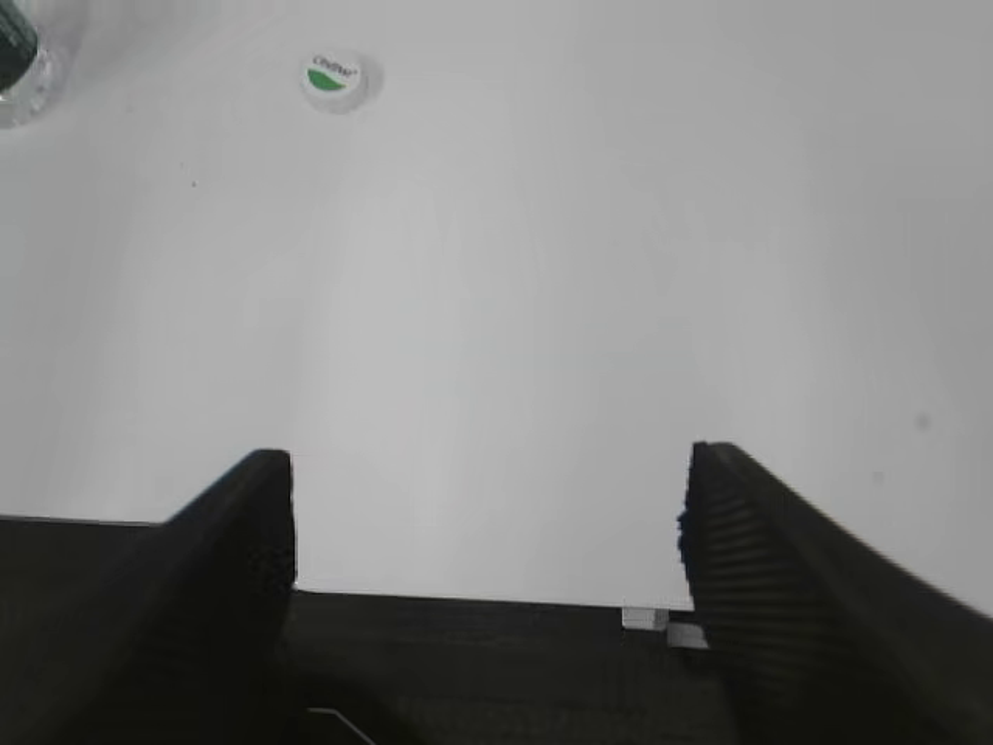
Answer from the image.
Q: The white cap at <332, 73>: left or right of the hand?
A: Left.
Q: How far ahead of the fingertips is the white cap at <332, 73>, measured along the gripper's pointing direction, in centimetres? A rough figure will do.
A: 33 cm.
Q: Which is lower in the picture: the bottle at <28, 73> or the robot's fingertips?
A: The robot's fingertips.
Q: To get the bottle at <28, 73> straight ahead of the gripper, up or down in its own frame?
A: Up.
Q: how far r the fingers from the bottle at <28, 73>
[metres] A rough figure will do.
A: 0.37 m.
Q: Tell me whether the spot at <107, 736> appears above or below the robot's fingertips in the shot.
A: Below.
